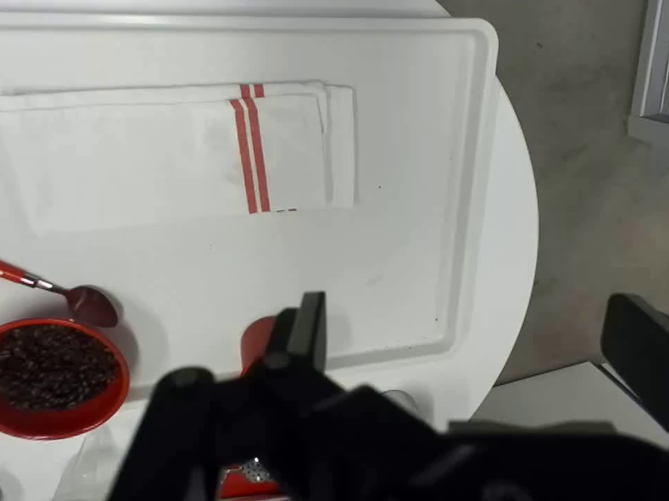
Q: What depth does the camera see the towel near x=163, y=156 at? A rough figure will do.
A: 54 centimeters
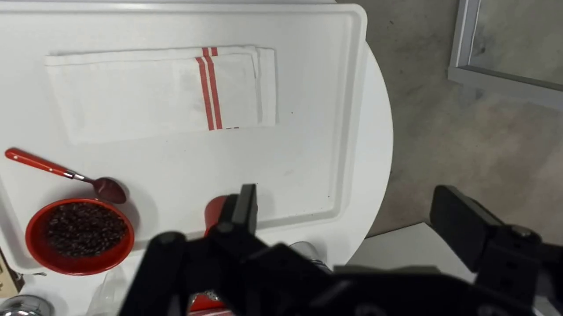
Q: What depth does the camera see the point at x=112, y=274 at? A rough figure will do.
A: 63 centimeters
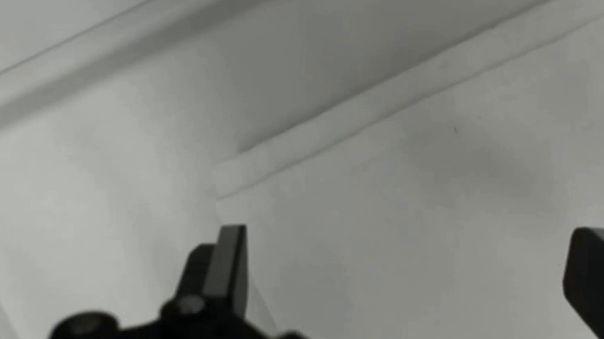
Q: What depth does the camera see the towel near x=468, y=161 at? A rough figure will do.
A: 25 centimeters
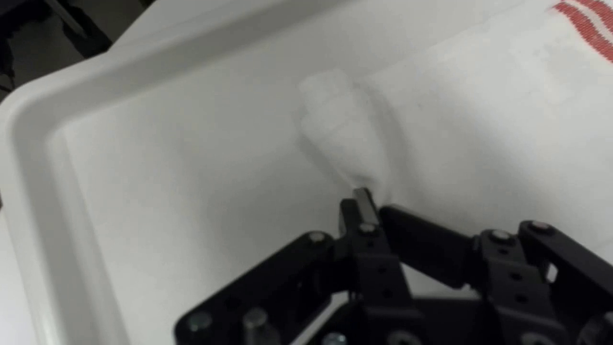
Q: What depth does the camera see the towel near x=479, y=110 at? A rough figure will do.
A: 21 centimeters
